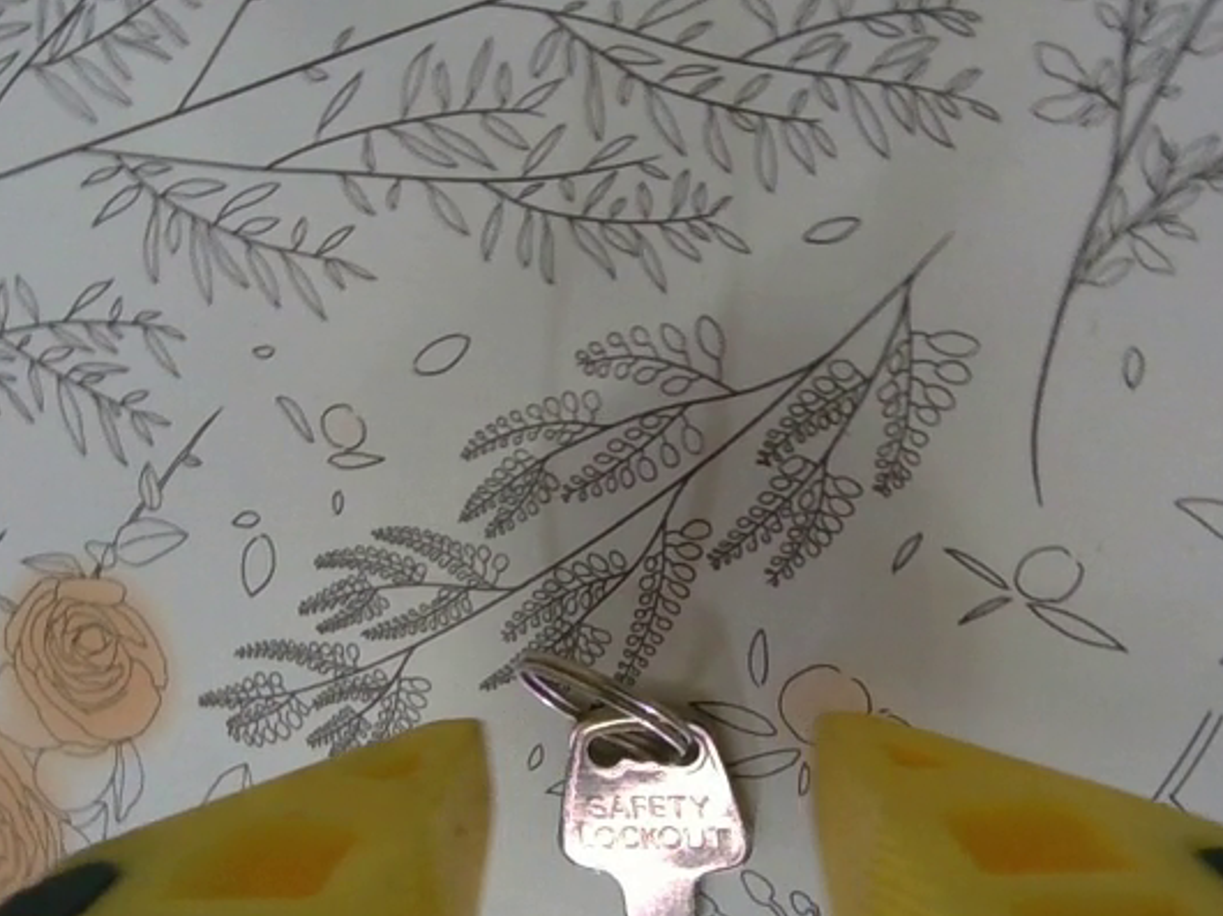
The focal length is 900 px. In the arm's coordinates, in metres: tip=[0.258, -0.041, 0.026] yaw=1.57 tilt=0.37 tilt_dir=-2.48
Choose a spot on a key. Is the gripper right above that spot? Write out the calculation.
Key: at (656, 827)
Going straight down, the gripper lands at: (681, 689)
Gap right in the image ≈ -0.004 m
Gap up in the image ≈ -0.017 m
Image right, in the arm's axes = (cos(yaw), sin(yaw)) = (cos(1.57), sin(1.57)) = (0.001, 1.000)
Image up, in the arm's axes = (-sin(yaw), cos(yaw)) = (-1.000, 0.001)
Move = gap right × image right + gap up × image up = -0.004 × (0.001, 1.000) + (-0.017) × (-1.000, 0.001) = (0.017, -0.004) m
New position = tip + move = (0.258, -0.041) + (0.017, -0.004) = (0.275, -0.045) m
Length of the move = √(0.017² + (-0.004)²) = 0.017 m
Lined up (within 0.02 m)? 0.017 < 0.02, so yes
